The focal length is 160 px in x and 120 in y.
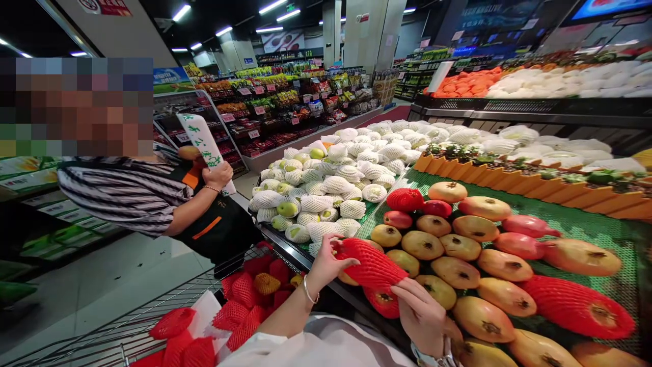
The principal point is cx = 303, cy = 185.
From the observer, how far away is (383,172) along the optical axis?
0.680 meters

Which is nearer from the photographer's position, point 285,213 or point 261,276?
point 285,213

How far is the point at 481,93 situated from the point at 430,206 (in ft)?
8.097

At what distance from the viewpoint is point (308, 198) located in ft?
1.972

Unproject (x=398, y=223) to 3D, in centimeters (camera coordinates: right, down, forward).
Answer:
(29.2, 15.4, 49.5)

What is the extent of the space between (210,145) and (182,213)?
336mm

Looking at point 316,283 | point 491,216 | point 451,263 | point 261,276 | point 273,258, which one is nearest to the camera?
point 316,283

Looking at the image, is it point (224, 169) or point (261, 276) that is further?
point (261, 276)

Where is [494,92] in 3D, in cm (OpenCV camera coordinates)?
(197.9, -129.4, 166.7)

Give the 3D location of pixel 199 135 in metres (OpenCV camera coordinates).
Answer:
(-0.370, -0.235, 0.563)

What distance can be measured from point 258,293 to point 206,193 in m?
0.611

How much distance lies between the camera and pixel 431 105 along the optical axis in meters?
2.154

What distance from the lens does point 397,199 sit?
525 millimetres

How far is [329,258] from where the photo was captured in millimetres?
320

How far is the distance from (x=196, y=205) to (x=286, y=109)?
106.35 inches

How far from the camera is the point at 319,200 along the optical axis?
0.598 meters

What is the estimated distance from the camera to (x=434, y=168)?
62.6cm

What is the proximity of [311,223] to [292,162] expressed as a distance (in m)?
0.381

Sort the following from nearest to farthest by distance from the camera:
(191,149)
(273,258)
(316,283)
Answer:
(316,283)
(191,149)
(273,258)

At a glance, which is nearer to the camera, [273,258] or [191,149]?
[191,149]

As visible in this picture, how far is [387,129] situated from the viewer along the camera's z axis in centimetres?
103.1

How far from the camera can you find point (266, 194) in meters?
0.624

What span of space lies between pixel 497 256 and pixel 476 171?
1.170 feet
